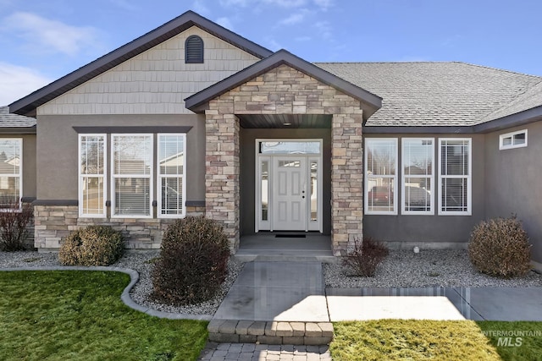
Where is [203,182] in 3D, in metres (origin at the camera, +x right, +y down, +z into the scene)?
(-1.71, 0.04, 8.47)

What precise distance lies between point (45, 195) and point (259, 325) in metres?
7.26

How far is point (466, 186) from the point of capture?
9148mm

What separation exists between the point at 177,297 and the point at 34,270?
4052 millimetres

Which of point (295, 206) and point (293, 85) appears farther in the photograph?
point (295, 206)

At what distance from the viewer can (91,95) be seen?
869cm

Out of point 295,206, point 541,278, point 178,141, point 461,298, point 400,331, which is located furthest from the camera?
point 295,206

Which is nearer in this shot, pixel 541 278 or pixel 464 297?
pixel 464 297

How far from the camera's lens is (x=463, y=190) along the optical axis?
9.16 m

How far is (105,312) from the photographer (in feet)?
16.9

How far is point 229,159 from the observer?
7711mm

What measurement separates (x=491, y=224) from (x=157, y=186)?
778cm

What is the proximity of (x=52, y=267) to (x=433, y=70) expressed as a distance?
44.5ft

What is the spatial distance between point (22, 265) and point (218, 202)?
4755 mm

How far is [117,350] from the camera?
405 cm

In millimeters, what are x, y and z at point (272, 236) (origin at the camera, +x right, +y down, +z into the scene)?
(37, 1632, 9742)

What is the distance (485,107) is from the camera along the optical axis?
31.3ft

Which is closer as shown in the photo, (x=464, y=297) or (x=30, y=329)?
(x=30, y=329)

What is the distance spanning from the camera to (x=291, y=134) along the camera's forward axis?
10.1 meters

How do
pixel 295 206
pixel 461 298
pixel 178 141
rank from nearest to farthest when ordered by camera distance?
pixel 461 298, pixel 178 141, pixel 295 206

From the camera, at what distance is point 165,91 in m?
8.60

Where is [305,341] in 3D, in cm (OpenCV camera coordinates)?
(44, 210, 432)

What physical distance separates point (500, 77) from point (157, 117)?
11483mm
